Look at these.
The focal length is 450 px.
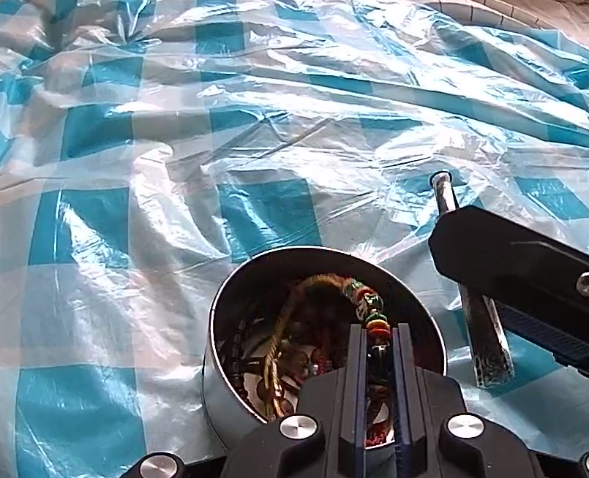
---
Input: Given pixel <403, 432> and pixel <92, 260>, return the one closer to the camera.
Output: pixel <403, 432>
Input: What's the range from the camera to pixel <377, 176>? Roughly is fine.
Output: approximately 30 centimeters
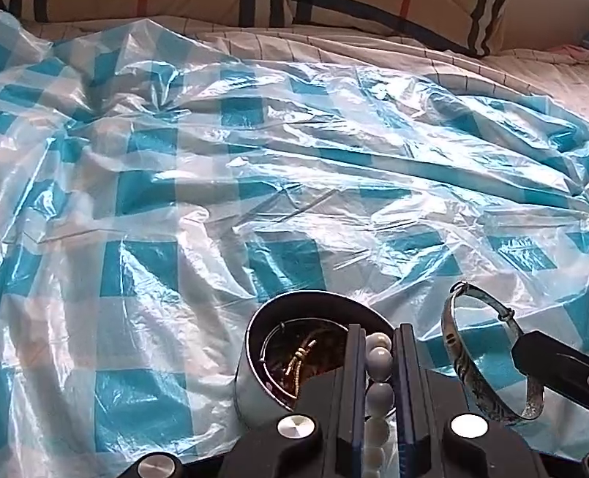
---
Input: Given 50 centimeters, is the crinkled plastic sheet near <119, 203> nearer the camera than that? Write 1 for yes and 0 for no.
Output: 1
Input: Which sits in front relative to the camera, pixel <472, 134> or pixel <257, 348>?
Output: pixel <257, 348>
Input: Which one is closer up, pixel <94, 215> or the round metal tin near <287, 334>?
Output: the round metal tin near <287, 334>
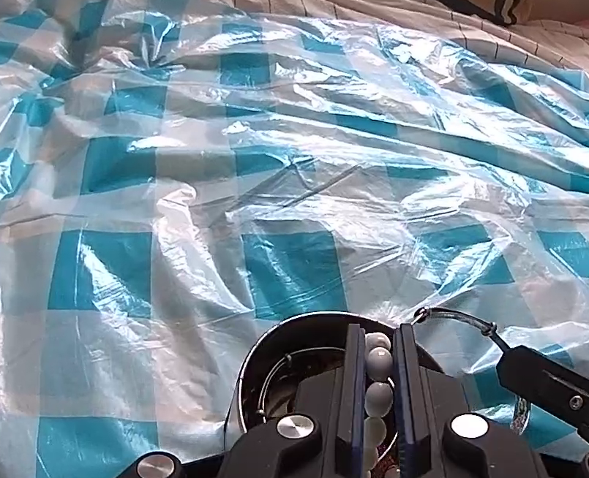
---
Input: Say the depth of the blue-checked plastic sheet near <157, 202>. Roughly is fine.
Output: approximately 28 centimeters
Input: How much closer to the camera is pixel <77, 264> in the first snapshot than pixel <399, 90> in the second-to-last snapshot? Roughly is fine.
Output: 50 centimeters
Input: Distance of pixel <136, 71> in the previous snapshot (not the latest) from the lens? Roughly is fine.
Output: approximately 60 centimeters
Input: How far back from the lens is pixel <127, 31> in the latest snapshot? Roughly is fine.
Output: approximately 49 centimeters
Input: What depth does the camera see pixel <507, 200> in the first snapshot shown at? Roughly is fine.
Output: approximately 29 centimeters
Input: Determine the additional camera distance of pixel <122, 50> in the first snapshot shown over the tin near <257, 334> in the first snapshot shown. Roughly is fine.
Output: approximately 22 centimeters
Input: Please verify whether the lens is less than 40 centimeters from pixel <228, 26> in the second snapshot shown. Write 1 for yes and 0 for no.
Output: 0
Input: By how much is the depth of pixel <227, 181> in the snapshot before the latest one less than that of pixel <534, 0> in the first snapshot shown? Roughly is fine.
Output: 46 centimeters
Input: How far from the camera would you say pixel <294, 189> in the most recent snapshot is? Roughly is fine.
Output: approximately 30 centimeters
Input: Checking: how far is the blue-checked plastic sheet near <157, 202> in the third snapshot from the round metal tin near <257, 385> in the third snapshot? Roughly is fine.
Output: approximately 14 centimeters
